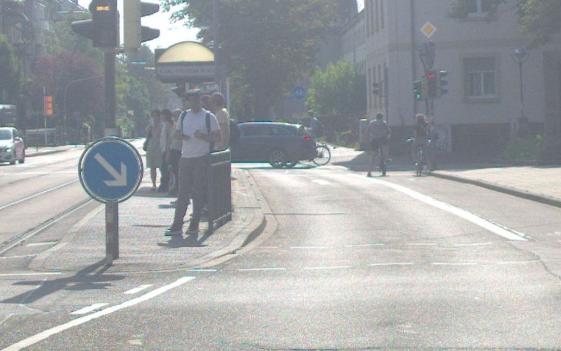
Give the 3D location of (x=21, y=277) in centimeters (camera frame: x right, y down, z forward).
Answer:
(-251, 97, 2004)

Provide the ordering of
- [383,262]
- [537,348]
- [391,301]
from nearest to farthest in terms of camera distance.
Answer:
[537,348] → [391,301] → [383,262]

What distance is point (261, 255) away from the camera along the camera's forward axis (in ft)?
73.5

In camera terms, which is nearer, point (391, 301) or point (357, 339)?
point (357, 339)

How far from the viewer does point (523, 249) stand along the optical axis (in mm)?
23764

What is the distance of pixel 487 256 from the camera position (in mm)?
22683

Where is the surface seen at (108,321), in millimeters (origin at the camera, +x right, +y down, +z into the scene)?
(-1271, 1071, 15243)

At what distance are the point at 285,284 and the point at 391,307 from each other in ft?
8.05

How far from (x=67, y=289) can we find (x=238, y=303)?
2120 mm

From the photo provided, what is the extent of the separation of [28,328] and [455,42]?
49949 millimetres

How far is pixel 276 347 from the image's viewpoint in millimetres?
13630

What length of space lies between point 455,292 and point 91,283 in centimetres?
354

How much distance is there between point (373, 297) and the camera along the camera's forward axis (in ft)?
56.0

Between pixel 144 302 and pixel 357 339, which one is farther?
pixel 144 302

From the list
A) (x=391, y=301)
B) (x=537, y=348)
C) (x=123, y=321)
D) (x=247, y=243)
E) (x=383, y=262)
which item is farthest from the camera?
(x=247, y=243)

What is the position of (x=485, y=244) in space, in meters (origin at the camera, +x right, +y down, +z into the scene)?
(2.50, 0.84, 25.19)

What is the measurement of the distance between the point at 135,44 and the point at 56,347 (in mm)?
8220

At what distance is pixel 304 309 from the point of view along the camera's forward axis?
16.1 meters

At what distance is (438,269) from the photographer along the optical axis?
2037 cm

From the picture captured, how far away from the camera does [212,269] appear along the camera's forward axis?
20417mm

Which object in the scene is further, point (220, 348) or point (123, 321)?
point (123, 321)

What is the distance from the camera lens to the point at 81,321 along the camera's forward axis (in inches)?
600

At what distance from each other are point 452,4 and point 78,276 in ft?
189
